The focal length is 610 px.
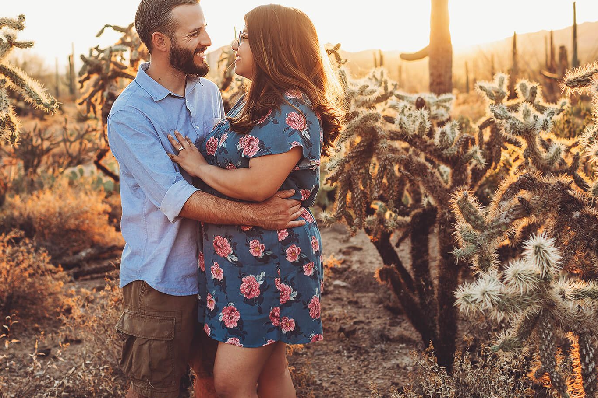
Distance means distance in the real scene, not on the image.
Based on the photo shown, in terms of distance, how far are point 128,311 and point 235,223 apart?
24.7 inches

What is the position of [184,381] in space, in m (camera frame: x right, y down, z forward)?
(-0.72, 1.14, 3.91)

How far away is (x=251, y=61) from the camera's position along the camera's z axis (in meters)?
2.42

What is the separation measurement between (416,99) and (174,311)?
267 centimetres

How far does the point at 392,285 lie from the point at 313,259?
181 cm

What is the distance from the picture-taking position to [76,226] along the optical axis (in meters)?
7.74

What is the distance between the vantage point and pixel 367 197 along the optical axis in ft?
12.5

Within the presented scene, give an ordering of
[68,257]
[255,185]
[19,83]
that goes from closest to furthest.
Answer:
[255,185]
[19,83]
[68,257]

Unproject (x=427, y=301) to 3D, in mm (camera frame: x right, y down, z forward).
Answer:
(869, 692, 4150)

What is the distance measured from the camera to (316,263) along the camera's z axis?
2.53m

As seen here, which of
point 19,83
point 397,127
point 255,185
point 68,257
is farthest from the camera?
point 68,257

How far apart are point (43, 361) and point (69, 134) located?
29.7 ft

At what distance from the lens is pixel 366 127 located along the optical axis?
3.64 meters

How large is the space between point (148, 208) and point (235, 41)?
3.79 feet

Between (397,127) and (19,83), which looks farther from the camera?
(397,127)

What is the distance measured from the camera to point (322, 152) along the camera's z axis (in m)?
3.02

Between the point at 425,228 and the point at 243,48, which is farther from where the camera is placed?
the point at 425,228

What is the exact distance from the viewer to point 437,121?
14.6 feet

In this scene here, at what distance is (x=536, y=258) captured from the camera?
2227 millimetres

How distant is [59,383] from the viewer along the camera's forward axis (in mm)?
3415

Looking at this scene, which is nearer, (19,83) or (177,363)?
(177,363)

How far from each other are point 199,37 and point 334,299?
3.51 meters

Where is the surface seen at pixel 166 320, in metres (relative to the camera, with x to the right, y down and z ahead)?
(-0.54, 0.49, 2.52)
